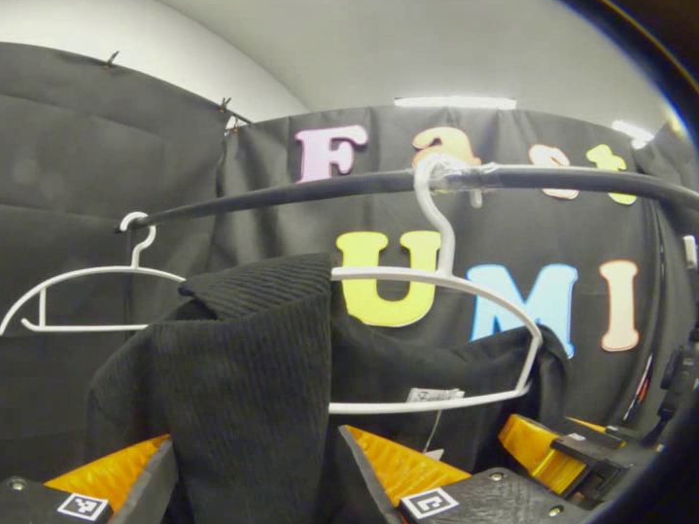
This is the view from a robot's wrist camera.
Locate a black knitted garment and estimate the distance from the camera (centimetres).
(246,382), 11.6 cm
